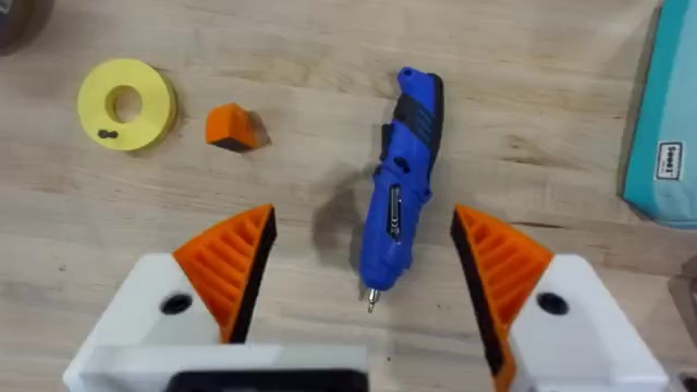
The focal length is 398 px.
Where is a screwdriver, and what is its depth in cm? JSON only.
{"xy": [403, 180], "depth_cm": 35.5}
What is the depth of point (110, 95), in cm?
38.6
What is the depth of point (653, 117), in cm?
37.2
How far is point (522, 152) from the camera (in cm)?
39.7
